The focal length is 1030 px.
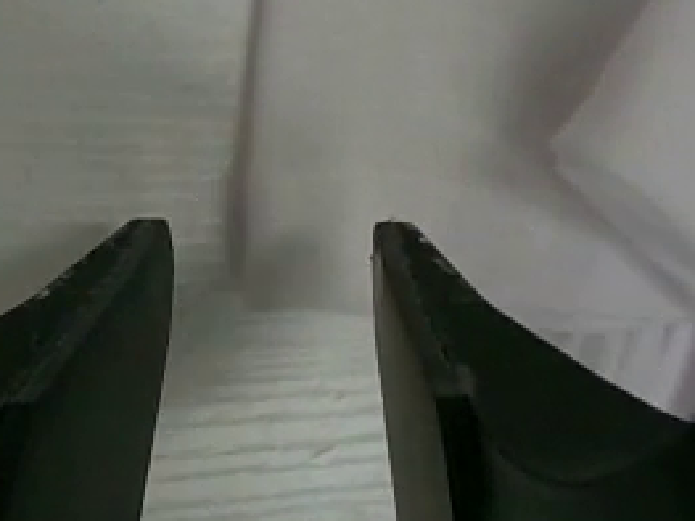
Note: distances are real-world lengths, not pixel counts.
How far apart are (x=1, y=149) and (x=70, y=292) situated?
0.144 feet

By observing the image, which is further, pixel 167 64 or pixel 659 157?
pixel 659 157

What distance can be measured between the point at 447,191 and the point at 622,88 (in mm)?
40

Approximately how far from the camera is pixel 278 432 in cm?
17.6

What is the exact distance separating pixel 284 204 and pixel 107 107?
0.033 metres

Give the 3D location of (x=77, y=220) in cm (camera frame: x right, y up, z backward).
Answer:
(-4.1, 0.6, -15.4)

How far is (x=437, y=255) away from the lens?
0.129 meters

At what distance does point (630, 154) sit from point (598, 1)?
0.029 metres

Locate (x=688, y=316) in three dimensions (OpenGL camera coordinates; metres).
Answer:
(0.066, -0.010, -0.206)

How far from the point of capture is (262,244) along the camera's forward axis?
0.549 feet

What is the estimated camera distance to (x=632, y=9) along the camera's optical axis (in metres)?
0.186

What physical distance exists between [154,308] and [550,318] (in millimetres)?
82

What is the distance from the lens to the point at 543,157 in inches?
7.25

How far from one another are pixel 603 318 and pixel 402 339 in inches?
3.91

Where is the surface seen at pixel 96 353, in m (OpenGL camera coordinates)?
(-0.025, -0.009, -0.103)

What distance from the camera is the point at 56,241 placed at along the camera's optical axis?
0.154 m

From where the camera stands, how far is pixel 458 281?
11.7 cm

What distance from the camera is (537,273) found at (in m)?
0.190

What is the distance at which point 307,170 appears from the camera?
16.7 cm

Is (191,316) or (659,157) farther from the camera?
(659,157)
